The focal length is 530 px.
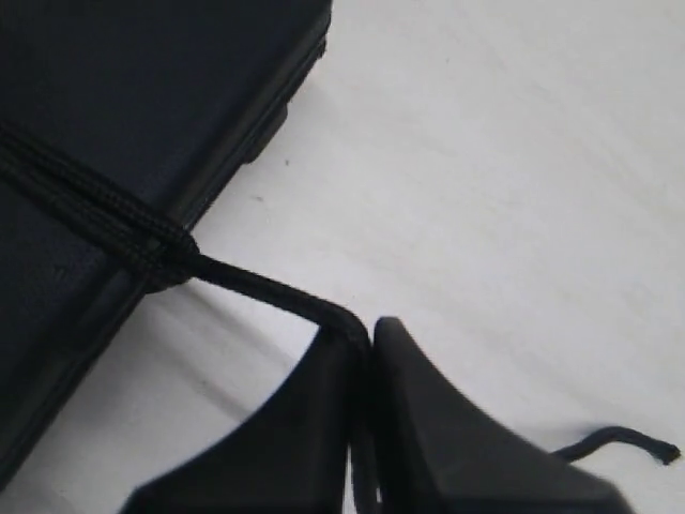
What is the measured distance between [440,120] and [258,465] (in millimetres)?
252

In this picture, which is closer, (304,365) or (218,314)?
(304,365)

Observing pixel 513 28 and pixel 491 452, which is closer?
pixel 491 452

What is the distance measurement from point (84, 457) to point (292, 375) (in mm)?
165

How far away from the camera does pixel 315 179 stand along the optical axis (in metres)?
0.258

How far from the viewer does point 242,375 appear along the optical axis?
0.235 meters

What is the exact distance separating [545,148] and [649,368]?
0.480ft

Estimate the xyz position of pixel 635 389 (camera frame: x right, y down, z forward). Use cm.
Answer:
(17.3, 9.0, 31.3)

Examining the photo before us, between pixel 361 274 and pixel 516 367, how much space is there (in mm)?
102

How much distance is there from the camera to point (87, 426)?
8.35 inches

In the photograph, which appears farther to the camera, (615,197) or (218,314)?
(615,197)

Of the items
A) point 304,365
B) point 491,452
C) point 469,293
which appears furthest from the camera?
point 469,293

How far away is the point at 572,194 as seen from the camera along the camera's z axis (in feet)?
1.034

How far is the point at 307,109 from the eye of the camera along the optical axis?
260 mm

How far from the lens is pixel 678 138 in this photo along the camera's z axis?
1.162ft

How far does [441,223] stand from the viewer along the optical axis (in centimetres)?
28.1

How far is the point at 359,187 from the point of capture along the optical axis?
0.266m

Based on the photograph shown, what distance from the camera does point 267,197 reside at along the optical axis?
24.8 centimetres

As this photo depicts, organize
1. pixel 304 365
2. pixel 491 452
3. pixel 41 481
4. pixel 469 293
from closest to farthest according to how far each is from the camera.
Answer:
pixel 491 452 < pixel 304 365 < pixel 41 481 < pixel 469 293

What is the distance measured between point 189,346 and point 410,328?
0.107 m

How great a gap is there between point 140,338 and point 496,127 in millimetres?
216

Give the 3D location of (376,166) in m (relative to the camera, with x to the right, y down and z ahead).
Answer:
(0.018, -0.036, 0.271)

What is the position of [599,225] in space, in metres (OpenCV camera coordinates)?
(0.156, -0.006, 0.320)
